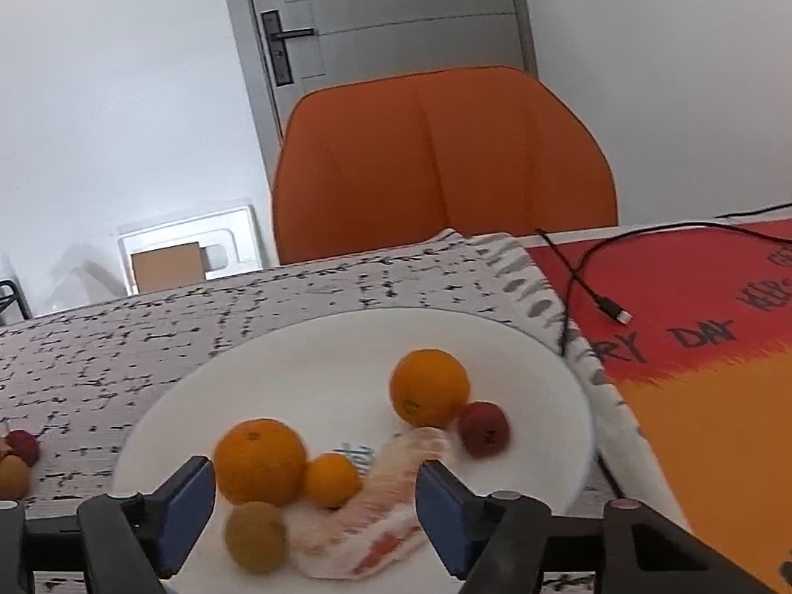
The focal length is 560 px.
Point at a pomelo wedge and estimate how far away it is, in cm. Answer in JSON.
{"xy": [371, 529], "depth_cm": 19.4}
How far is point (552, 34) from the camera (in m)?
1.266
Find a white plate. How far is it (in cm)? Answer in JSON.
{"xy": [520, 359], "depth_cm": 24.9}
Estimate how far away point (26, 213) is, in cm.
173.6
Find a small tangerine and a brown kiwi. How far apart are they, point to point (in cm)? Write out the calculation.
Small tangerine: at (331, 480), depth ≈ 22.1 cm
Brown kiwi: at (255, 538), depth ≈ 19.7 cm
Offset in the image plane ≈ 3.4 cm
Depth offset = 22.1 - 19.7 = 2.4 cm
Total distance = √(offset in the image plane² + depth offset²) = √(3.4² + 2.4²) = 4.2 cm
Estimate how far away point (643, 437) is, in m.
0.211
